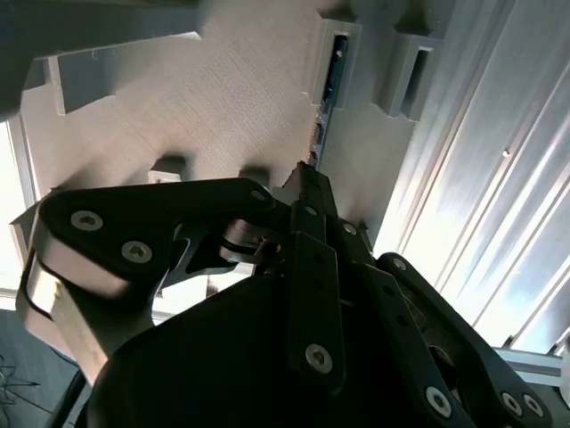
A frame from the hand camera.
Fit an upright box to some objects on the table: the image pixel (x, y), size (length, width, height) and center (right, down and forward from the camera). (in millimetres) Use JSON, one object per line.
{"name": "gray plastic block", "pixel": [413, 61], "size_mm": [34, 16, 27], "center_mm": [55, -65, 163]}
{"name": "gray plastic block", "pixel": [319, 55], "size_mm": [35, 18, 26], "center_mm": [20, -70, 160]}

